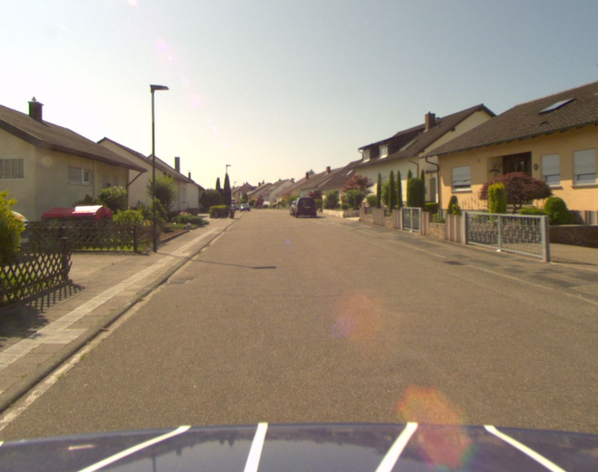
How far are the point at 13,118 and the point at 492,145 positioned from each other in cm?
2192

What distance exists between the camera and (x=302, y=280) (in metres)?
9.13

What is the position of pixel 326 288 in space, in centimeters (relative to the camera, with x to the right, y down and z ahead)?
(47, 94, 819)

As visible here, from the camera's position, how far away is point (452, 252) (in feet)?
44.1

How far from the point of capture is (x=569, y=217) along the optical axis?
1579 cm

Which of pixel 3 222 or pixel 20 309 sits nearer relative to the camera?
pixel 3 222

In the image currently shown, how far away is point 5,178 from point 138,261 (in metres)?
8.46

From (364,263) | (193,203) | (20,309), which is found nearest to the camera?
(20,309)

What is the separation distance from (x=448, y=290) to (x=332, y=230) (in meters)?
15.0

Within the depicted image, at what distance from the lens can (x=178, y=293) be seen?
8.24 m

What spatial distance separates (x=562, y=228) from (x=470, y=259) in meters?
5.07

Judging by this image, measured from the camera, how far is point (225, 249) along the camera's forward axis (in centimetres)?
1532

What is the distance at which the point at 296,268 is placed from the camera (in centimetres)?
1067

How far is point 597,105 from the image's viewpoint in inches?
712

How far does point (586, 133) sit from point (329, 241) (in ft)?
33.3

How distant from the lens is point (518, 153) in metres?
20.2

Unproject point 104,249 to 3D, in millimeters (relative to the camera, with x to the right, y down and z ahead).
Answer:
(-5934, 381, 12987)

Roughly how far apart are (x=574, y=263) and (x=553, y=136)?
935 cm

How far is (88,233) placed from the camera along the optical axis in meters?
13.0

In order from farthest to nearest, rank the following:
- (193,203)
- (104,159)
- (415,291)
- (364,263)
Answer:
1. (193,203)
2. (104,159)
3. (364,263)
4. (415,291)

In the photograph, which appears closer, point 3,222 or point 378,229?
point 3,222

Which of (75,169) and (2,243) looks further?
(75,169)

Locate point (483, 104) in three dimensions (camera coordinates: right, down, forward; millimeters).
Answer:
(14777, -10704, 36367)
